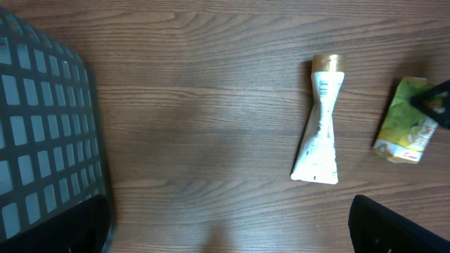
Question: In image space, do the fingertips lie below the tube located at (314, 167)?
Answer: yes

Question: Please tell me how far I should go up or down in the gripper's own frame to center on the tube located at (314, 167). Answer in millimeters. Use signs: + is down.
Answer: +153

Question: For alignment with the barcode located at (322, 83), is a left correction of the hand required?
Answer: no

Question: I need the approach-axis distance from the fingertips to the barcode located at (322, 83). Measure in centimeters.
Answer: 26.2

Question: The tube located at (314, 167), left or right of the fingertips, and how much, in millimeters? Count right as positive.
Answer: +146

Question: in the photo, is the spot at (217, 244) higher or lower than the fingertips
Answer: lower

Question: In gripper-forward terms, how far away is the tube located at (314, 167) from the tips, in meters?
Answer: 0.238

